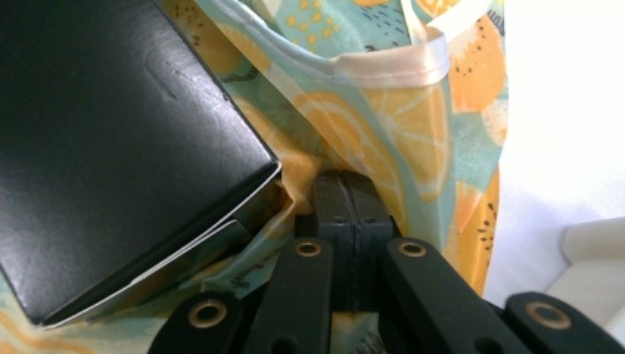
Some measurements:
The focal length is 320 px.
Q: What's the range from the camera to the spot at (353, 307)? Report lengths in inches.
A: Its depth is about 3.1 inches.
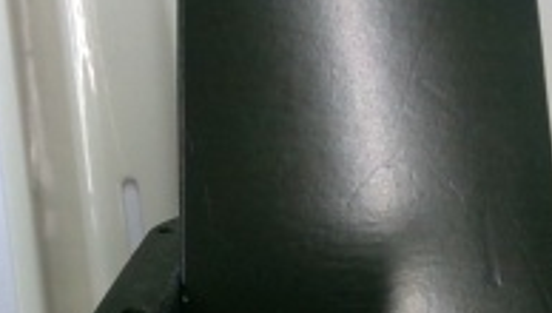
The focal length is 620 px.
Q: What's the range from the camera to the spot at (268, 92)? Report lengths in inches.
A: Its depth is about 3.3 inches.
